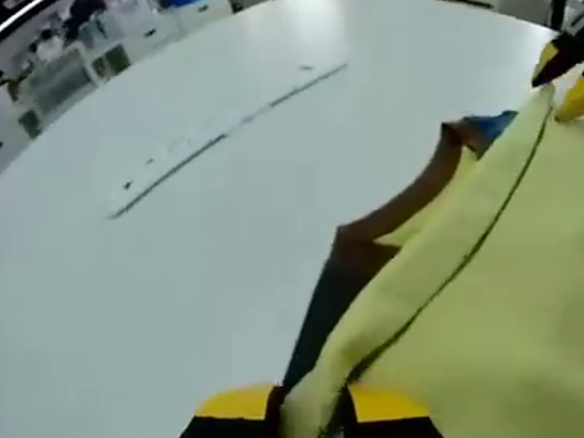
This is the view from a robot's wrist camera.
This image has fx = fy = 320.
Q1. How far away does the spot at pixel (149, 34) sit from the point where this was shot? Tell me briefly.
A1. Along the camera's viewing axis, the spot at pixel (149, 34) is 1681 mm out.

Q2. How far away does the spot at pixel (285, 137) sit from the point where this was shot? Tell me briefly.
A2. Along the camera's viewing axis, the spot at pixel (285, 137) is 255 mm out.

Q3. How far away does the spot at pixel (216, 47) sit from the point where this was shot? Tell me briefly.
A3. Along the camera's viewing axis, the spot at pixel (216, 47) is 531 mm out.

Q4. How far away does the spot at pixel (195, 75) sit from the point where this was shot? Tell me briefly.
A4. Along the camera's viewing axis, the spot at pixel (195, 75) is 440 mm out.

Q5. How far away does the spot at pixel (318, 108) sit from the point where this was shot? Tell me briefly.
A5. Along the camera's viewing axis, the spot at pixel (318, 108) is 276 mm out.

